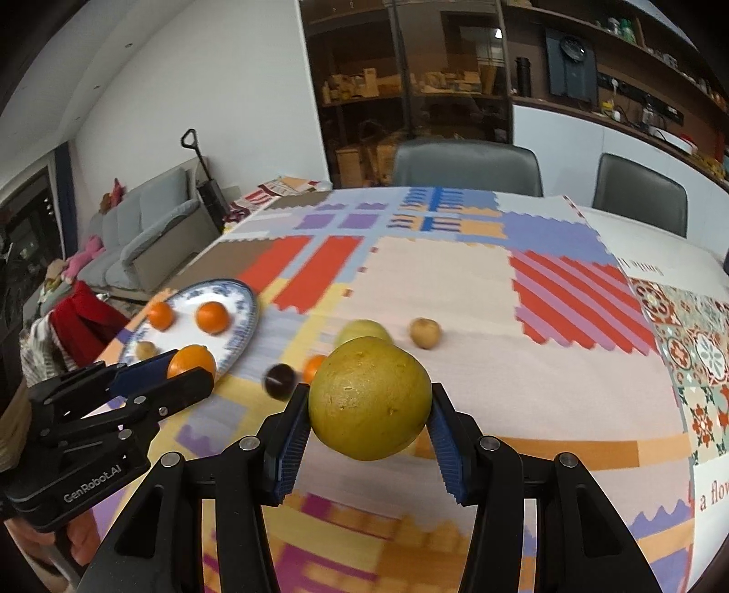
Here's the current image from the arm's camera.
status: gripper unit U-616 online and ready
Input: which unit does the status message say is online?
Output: the status message says unit U-616 is online.
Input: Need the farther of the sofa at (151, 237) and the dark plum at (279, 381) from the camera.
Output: the sofa
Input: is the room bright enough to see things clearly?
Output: yes, the room is well lit and most things are easy to make out.
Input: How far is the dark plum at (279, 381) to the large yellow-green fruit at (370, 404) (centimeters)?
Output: 14.0 cm
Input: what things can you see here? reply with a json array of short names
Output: ["black gripper", "round yellow-green fruit", "orange fruits", "dark round fruit", "blue and white plate", "patterned tablecloth", "table", "chairs", "sofa", "glass-fronted cabinet", "shelves"]
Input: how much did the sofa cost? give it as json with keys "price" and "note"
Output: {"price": null, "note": "can't tell the price from a photo"}
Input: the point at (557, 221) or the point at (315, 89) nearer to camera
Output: the point at (557, 221)
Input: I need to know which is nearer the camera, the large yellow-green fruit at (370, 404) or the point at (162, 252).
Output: the large yellow-green fruit at (370, 404)
